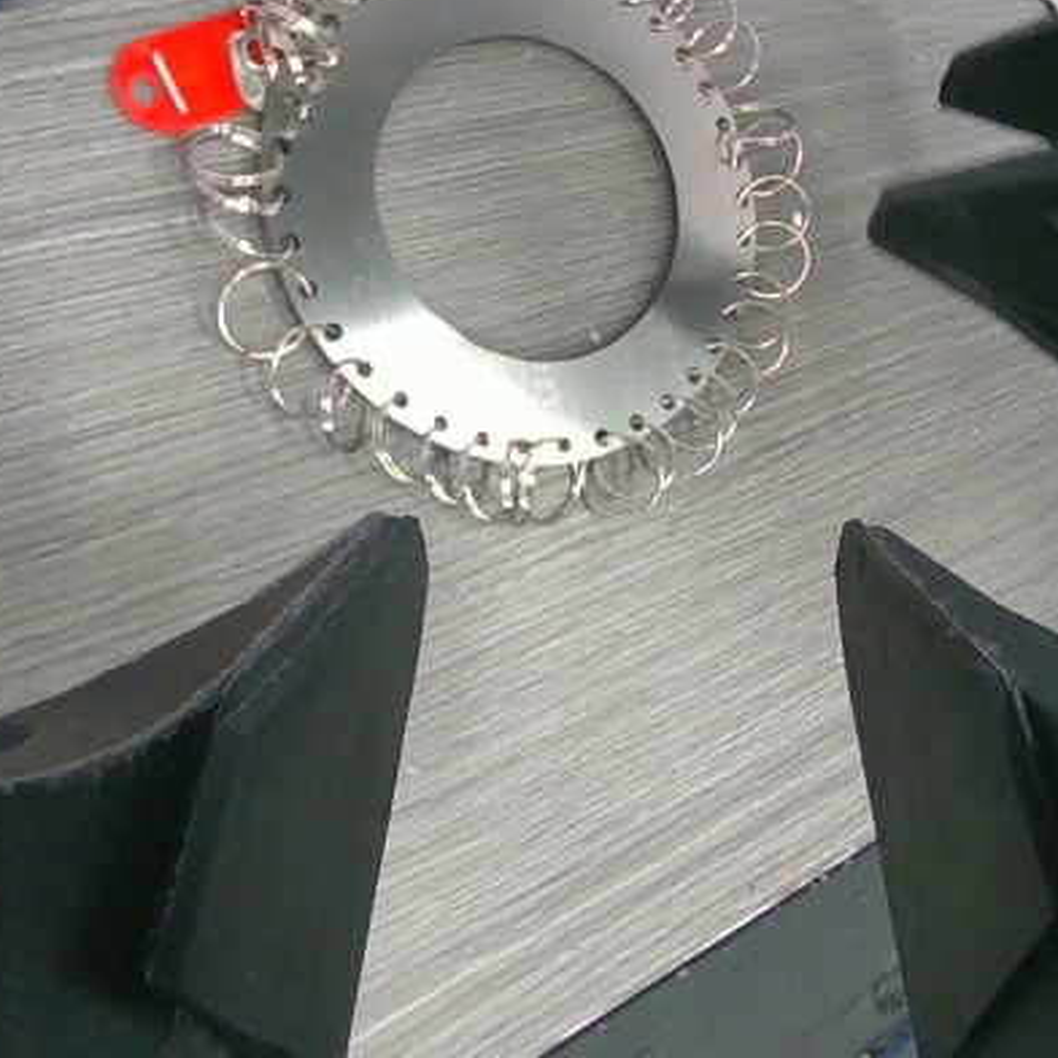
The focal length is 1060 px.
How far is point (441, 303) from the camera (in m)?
0.267
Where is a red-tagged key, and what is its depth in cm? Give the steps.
Location: (192, 74)
Edge pixels: (114, 96), (255, 57)
Span in the image = sqrt((255 - 114)**2 + (96 - 57)**2) = 146 px
True span ~ 3.2 cm
Distance = focal length * true span / span in the image = 1060 * 3.2 / 146 = 23.2 cm
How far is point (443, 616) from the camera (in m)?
0.262
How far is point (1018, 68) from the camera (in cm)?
24.6
